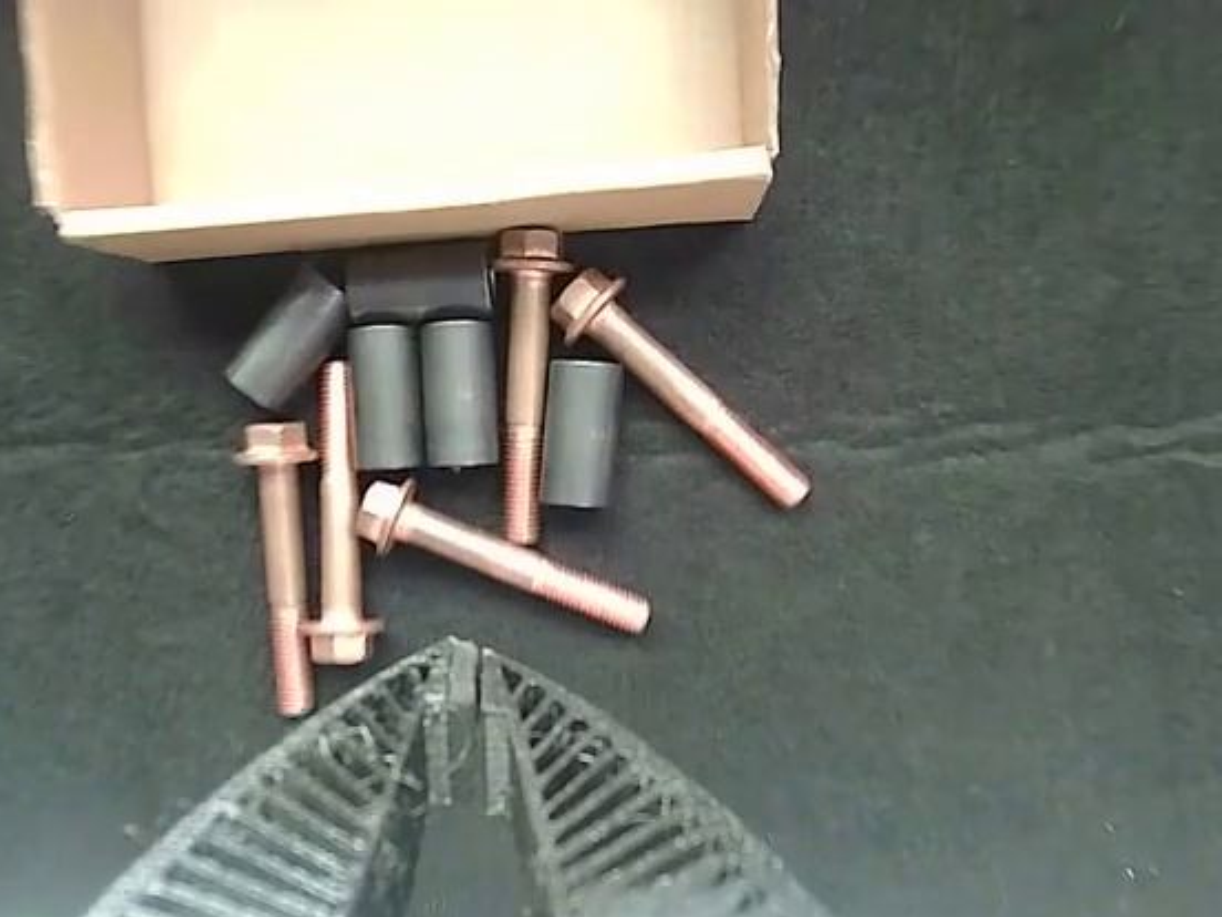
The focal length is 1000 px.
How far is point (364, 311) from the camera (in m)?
0.24
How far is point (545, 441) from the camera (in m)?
0.24
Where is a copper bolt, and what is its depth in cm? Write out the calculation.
Position in the image: (585, 308)
Opposite edges: (570, 283), (757, 484)
Size in pixels = √((757 - 570)² + (484 - 283)²) = 275 px
Actual size ≈ 6.6 cm
Distance from the camera = focal length × actual size / size in pixels = 1000 × 6.6 / 275 = 24.0 cm
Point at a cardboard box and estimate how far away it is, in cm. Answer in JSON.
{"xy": [195, 127], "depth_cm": 25.7}
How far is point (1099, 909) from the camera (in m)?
0.24
